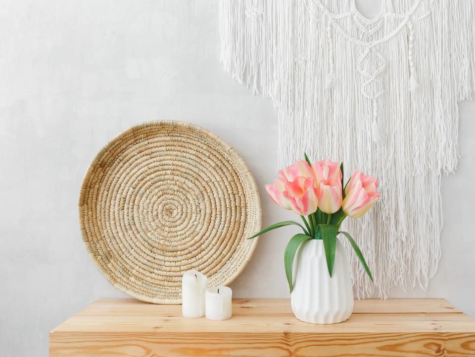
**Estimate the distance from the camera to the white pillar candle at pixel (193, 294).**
104.7 cm.

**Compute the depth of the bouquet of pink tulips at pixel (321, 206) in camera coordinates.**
99.9 cm.

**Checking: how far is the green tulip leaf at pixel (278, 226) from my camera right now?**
104.8 cm.

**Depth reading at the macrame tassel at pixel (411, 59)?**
114.2 cm.

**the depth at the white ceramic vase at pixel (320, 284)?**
100.4 cm.

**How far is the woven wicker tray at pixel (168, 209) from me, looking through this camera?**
115.0 cm.

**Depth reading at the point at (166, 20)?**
116.7 cm.

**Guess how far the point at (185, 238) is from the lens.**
114.7 cm.

